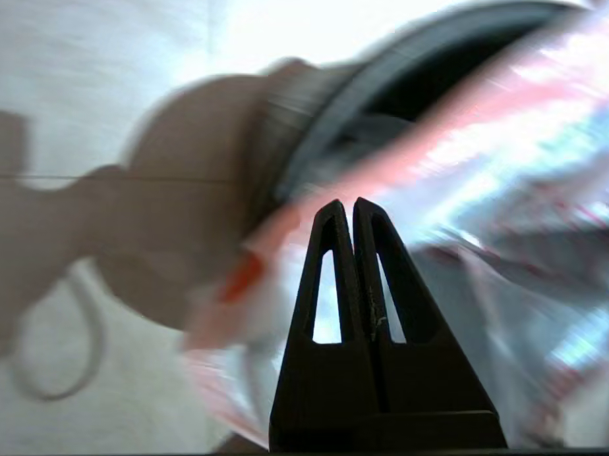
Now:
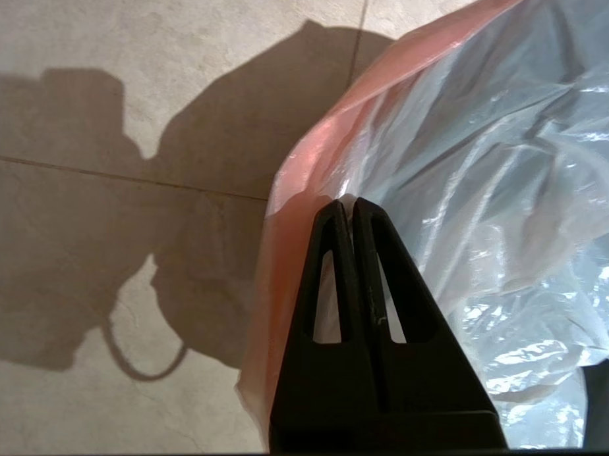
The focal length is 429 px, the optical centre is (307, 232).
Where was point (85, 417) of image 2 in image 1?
[27, 401]
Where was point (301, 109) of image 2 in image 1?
[178, 95]
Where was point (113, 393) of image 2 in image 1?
[50, 374]
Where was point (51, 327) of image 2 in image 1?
out of view
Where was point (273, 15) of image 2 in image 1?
[136, 15]
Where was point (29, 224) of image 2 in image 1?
out of view
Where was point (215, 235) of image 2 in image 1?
[119, 216]
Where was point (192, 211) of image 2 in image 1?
[94, 198]
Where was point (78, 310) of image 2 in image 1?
[2, 303]
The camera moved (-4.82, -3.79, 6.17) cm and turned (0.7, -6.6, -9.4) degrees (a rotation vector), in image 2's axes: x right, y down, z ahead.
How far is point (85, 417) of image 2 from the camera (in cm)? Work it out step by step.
Match in image 1: (27, 401)
Lens distortion: small
With the camera's turn undone = (27, 401) rotated by (-0.7, 6.6, 9.4) degrees = (70, 354)
Shift in y = 354 - 417 = -63 px
Pixels from centre = 354 - 232 = 122 px
Depth = (focal length * move down - pixels from centre * move ahead) / shift = (429 * (-3.79) - 122 * 6.17) / (-63) = (-1625.91 - 752.74) / (-63) = -2378.65 / (-63) = 37.8 cm
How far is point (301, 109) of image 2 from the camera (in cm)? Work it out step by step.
Match in image 1: (178, 95)
Lens distortion: small
With the camera's turn undone = (178, 95) rotated by (-0.7, 6.6, 9.4) degrees = (253, 89)
Shift in x = 253 - 301 = -48 px
Pixels from centre = 253 - 307 = -54 px
Depth = (focal length * move right - pixels from centre * move ahead) / shift = (429 * (-4.82) - (-54) * 6.17) / (-48) = (-2067.78 - (-333.18)) / (-48) = -1734.6 / (-48) = 36.1 cm
